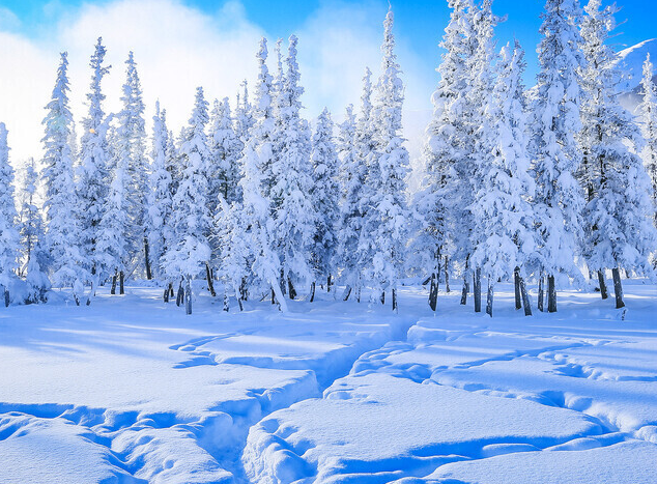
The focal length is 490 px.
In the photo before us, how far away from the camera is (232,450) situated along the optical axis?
9.38 m

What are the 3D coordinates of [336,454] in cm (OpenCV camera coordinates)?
(11, 339, 804)

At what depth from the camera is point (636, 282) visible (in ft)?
179

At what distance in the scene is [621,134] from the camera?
28.2 meters

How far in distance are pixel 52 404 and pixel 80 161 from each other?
107 ft

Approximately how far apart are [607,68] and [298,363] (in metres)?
24.4

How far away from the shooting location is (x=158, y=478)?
7.30 metres

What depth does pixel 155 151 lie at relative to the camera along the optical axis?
38165 mm

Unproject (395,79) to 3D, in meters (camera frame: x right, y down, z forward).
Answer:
(4.20, -10.39, 30.88)

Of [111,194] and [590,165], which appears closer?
[590,165]

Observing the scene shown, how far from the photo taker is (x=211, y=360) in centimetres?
1621

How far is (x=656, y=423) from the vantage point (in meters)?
9.22

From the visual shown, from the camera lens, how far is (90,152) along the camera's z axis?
37.1 meters

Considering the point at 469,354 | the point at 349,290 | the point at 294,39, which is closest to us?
the point at 469,354

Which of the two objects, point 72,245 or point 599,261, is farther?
point 72,245

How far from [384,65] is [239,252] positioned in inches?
601

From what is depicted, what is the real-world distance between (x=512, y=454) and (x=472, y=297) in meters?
34.1

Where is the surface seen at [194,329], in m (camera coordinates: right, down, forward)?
(-6.69, 4.27, 24.27)

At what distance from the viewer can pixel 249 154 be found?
2949 centimetres

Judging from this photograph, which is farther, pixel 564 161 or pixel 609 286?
pixel 609 286

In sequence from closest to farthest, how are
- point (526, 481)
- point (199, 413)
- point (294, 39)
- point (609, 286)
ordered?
1. point (526, 481)
2. point (199, 413)
3. point (294, 39)
4. point (609, 286)

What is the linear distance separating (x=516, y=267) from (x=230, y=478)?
22.9 meters

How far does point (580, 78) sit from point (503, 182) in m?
8.86
